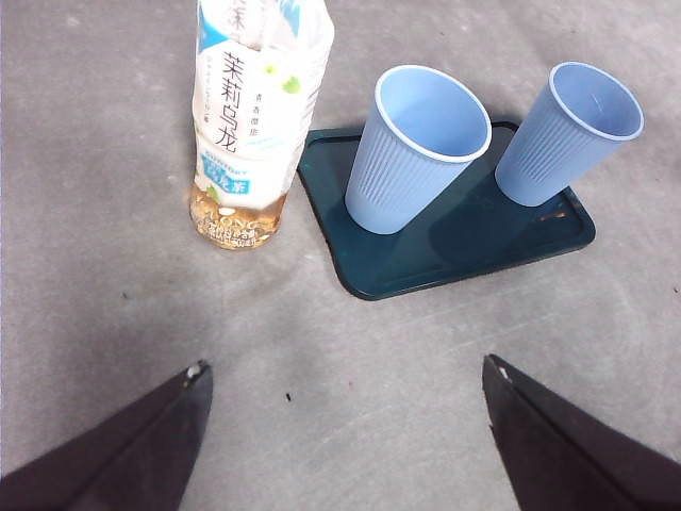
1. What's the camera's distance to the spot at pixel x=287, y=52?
Around 215mm.
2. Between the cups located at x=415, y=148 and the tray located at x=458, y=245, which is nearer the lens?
The cups.
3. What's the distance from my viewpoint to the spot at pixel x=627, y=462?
Around 74mm.
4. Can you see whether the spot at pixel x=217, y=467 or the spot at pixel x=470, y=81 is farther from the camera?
The spot at pixel x=470, y=81.
